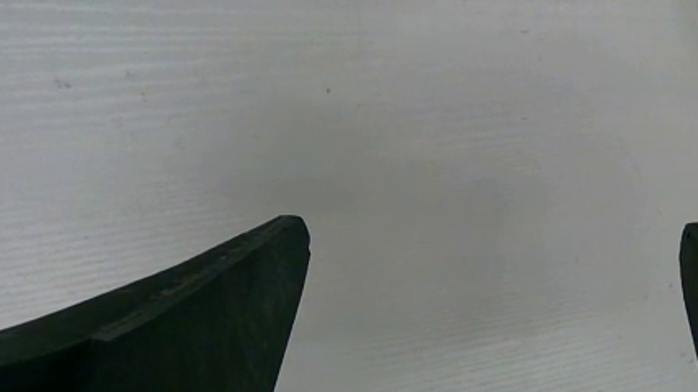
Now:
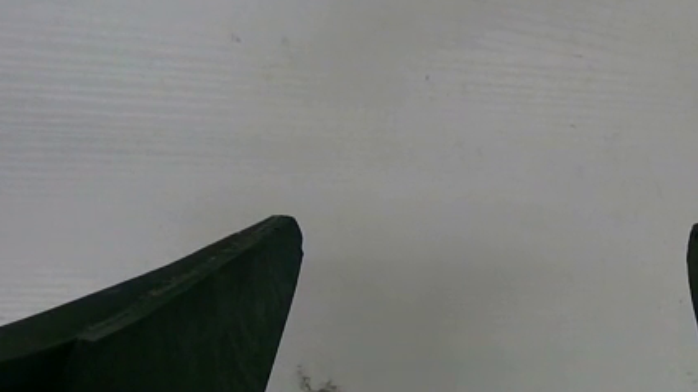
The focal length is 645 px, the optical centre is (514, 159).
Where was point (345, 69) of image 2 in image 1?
[218, 100]
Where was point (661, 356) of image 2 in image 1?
[650, 345]
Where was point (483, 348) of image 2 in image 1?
[443, 371]
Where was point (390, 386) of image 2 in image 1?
out of view
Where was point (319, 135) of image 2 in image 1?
[201, 182]
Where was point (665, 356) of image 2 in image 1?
[656, 344]
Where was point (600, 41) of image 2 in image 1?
[550, 11]
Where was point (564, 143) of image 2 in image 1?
[514, 140]
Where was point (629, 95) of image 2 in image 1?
[594, 71]
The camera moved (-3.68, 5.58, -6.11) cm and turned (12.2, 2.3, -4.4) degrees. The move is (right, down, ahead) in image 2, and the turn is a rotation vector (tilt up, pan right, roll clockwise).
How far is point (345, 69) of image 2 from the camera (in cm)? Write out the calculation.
In image 1: (218, 100)
Lens distortion: small
With the camera's turn undone = (218, 100) rotated by (-12.2, -2.3, 4.4) degrees = (186, 214)
Shift in x = 186 - 345 = -159 px
Pixels from centre = 186 - 514 = -328 px
Depth = (focal length * move right - pixels from centre * move ahead) / shift = (645 * (-3.68) - (-328) * (-6.11)) / (-159) = (-2373.6 - 2004.08) / (-159) = -4377.68 / (-159) = 27.5 cm
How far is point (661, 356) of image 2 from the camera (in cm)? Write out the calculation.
In image 1: (650, 345)
Lens distortion: small
With the camera's turn undone = (650, 345) rotated by (-12.2, -2.3, 4.4) degrees = (613, 514)
Shift in y = 514 - 356 = 158 px
Pixels from centre = 514 - 159 = 355 px
Depth = (focal length * move down - pixels from centre * move ahead) / shift = (645 * 5.58 - 355 * (-6.11)) / 158 = (3599.1 - (-2169.05)) / 158 = 5768.15 / 158 = 36.5 cm
